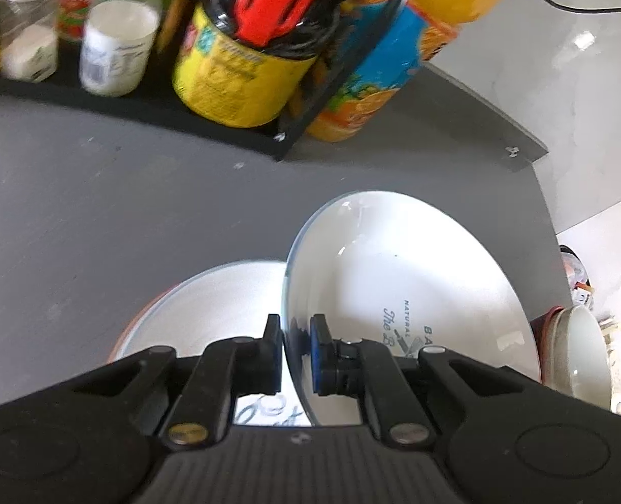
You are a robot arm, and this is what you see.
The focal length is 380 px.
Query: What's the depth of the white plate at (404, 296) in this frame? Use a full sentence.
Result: The white plate at (404, 296) is at a depth of 21.0 cm.
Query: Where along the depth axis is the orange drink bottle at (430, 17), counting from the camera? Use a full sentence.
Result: The estimated depth of the orange drink bottle at (430, 17) from the camera is 22.8 cm.
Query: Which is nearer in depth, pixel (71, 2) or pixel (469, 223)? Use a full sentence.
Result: Between pixel (71, 2) and pixel (469, 223), the one more in the foreground is pixel (71, 2).
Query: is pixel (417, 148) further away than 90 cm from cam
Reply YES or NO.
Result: NO
